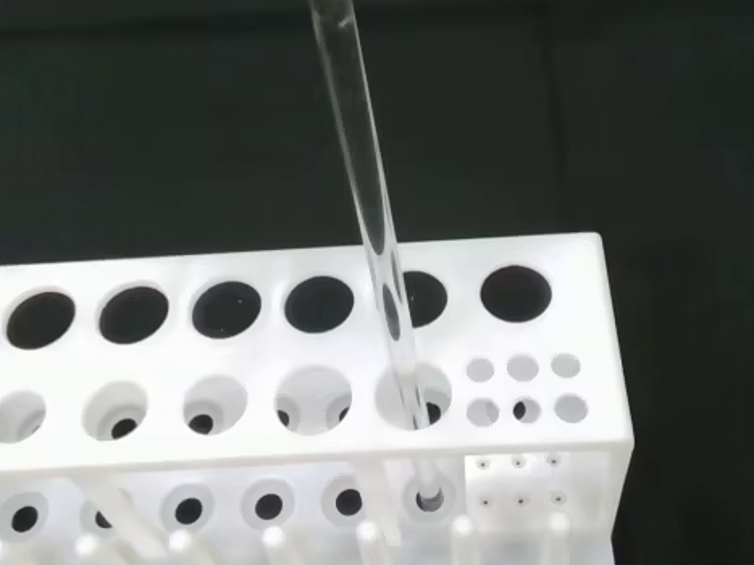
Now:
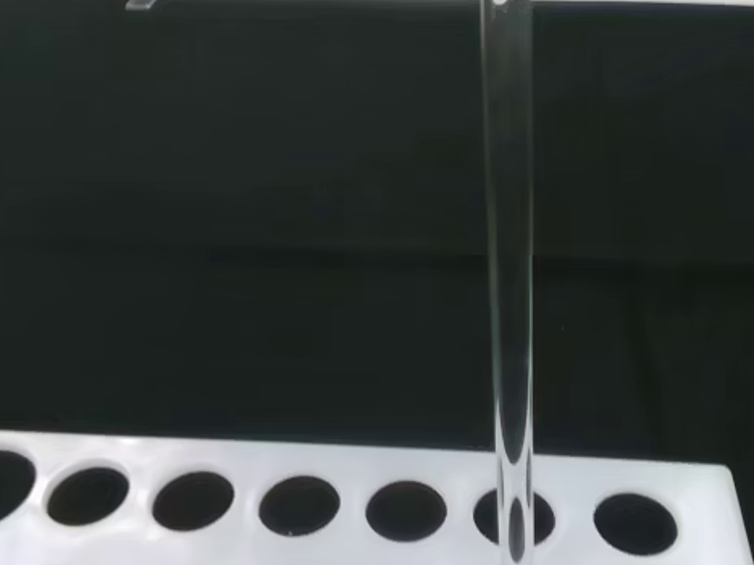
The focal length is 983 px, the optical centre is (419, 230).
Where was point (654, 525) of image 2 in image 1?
[534, 291]
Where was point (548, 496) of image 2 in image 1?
[441, 277]
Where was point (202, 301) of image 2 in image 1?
[129, 83]
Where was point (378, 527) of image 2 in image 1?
[295, 321]
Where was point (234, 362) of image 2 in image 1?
[169, 144]
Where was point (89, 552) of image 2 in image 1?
[50, 372]
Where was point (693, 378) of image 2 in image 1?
[600, 112]
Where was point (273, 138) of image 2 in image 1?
out of view
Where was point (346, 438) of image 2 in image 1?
[281, 208]
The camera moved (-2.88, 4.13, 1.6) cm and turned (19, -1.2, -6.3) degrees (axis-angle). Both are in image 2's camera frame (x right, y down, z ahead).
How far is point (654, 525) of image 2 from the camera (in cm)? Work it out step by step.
In image 1: (534, 291)
Lens distortion: small
With the camera's turn undone = (534, 291) rotated by (-19, 1.2, 6.3) degrees = (538, 653)
Disparity in y = 653 − 525 = 128 px
Pixels from centre = 653 − 230 = 423 px
Depth = (focal length × move down − pixels from centre × move ahead) / disparity = (983 × 4.13 − 423 × 1.6) / 128 = (4059.79 − 676.8) / 128 = 3382.99 / 128 = 26.4 cm
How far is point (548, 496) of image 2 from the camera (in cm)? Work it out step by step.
In image 1: (441, 277)
Lens distortion: small
With the camera's turn undone = (441, 277) rotated by (-19, 1.2, 6.3) degrees = (440, 625)
Disparity in y = 625 − 496 = 129 px
Pixels from centre = 625 − 230 = 395 px
Depth = (focal length × move down − pixels from centre × move ahead) / disparity = (983 × 4.13 − 395 × 1.6) / 129 = (4059.79 − 632) / 129 = 3427.79 / 129 = 26.6 cm
